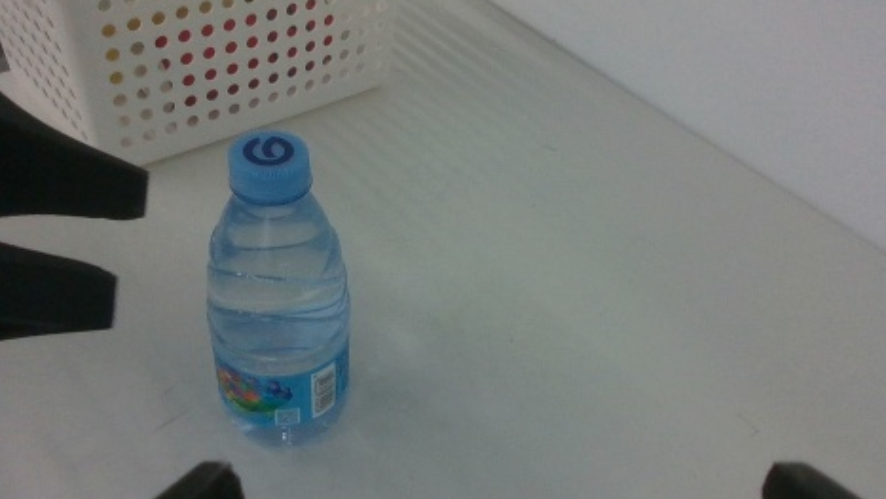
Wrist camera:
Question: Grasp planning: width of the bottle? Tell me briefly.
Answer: It's about 2.4 inches across.

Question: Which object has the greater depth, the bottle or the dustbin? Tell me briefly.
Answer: Looks like the dustbin.

